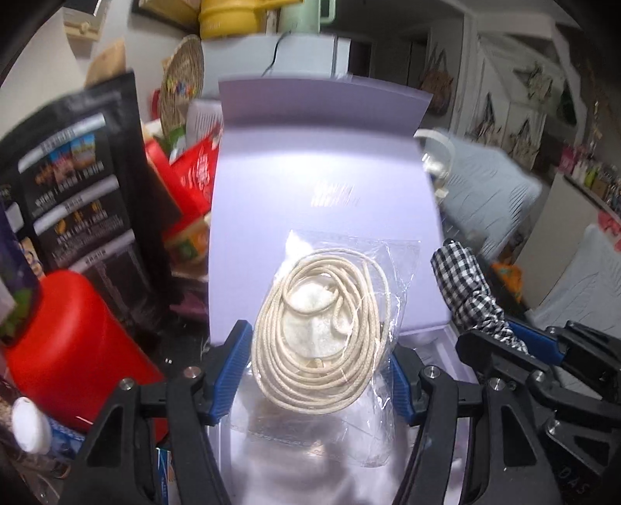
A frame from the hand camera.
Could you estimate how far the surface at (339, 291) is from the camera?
approximately 11.1 cm
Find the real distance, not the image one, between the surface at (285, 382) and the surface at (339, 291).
approximately 4.9 cm
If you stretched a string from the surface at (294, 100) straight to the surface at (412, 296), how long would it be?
approximately 22.4 cm
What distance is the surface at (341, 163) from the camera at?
approximately 21.7 cm
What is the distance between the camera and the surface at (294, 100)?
approximately 20.0 cm
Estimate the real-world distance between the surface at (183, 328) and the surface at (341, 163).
approximately 25.2 cm
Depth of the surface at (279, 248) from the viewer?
approximately 19.5 cm
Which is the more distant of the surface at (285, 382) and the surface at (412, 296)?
the surface at (412, 296)
